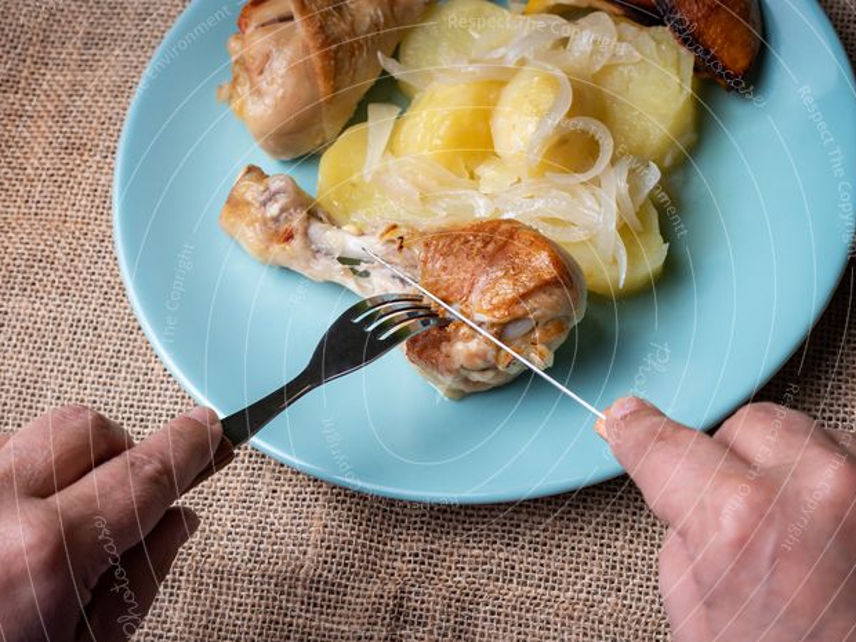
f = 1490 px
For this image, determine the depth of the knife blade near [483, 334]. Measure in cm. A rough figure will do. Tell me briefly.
The knife blade near [483, 334] sits 49 cm from the camera.
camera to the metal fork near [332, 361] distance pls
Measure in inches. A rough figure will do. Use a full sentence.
Looking through the camera, the metal fork near [332, 361] is about 20 in away.
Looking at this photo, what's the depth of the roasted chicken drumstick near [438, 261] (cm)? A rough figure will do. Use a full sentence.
Relative to the camera, the roasted chicken drumstick near [438, 261] sits at a depth of 51 cm.
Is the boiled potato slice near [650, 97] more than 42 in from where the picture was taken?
No.
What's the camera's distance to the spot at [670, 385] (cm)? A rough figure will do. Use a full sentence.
The spot at [670, 385] lies at roughly 52 cm from the camera.
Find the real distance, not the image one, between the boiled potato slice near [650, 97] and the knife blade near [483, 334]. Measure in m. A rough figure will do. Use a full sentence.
The vector from the boiled potato slice near [650, 97] to the knife blade near [483, 334] has a length of 0.11 m.
